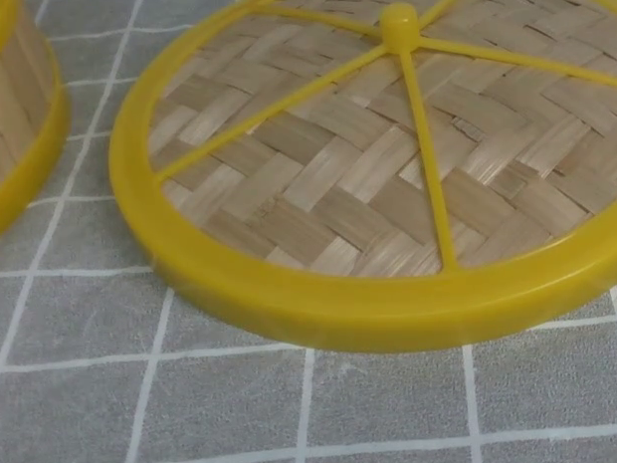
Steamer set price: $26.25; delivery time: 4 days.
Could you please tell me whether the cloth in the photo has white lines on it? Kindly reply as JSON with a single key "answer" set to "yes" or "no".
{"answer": "yes"}
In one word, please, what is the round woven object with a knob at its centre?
Lid
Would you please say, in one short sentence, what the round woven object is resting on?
The round woven object is on a grey checked cloth.
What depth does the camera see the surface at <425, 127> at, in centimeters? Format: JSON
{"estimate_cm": 30.5}
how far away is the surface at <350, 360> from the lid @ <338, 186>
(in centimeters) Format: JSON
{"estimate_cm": 5.8}
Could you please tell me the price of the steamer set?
It is $26.25.
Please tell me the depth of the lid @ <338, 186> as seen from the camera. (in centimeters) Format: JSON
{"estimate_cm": 29.9}
